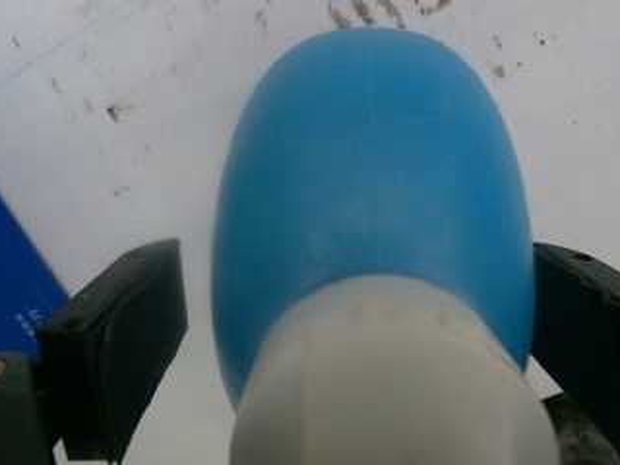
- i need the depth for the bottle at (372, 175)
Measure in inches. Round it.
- 3 inches
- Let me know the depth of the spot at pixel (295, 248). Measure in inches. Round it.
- 3 inches
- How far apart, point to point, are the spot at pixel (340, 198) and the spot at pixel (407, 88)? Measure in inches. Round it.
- 1 inch
